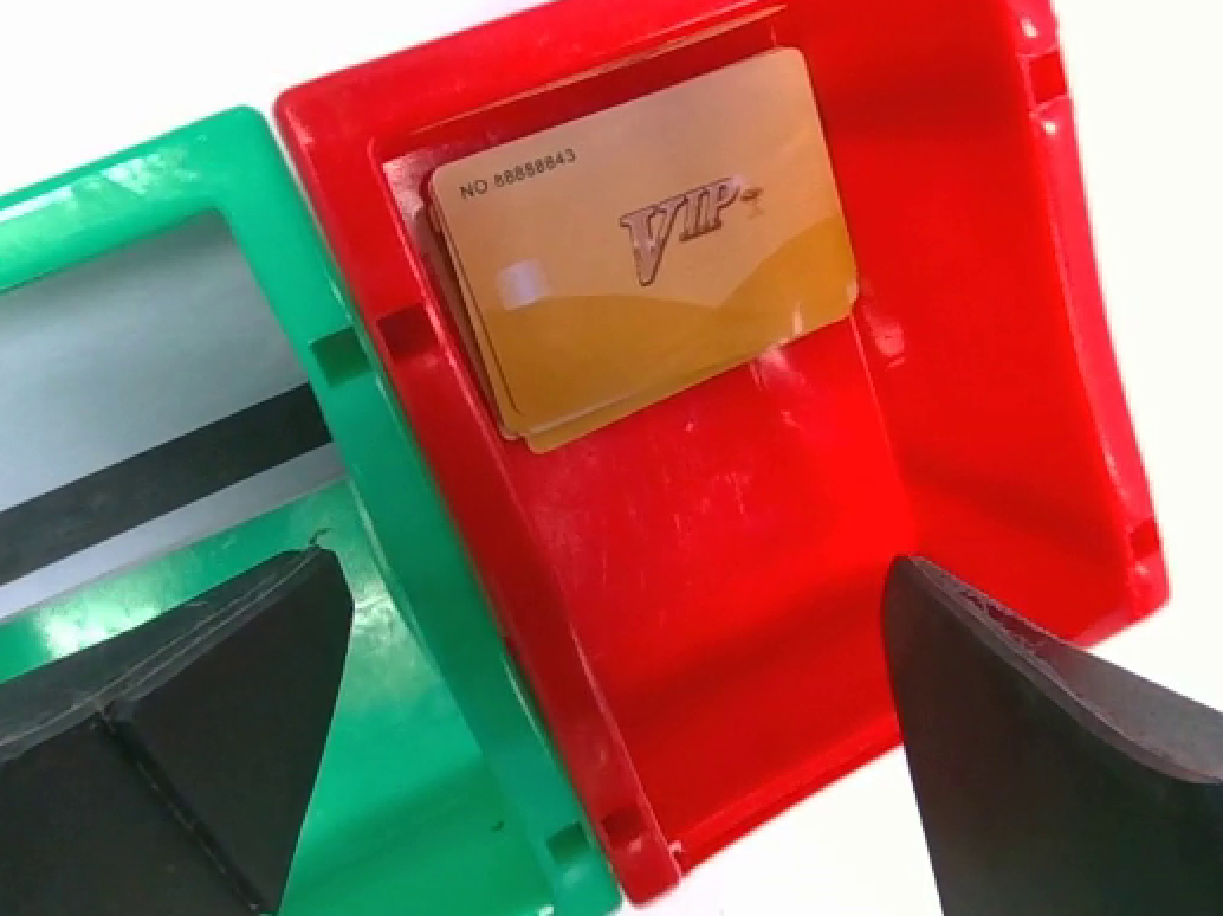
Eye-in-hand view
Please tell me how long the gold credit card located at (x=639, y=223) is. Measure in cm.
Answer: 8.5 cm
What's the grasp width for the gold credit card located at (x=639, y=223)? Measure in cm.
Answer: 6.0 cm
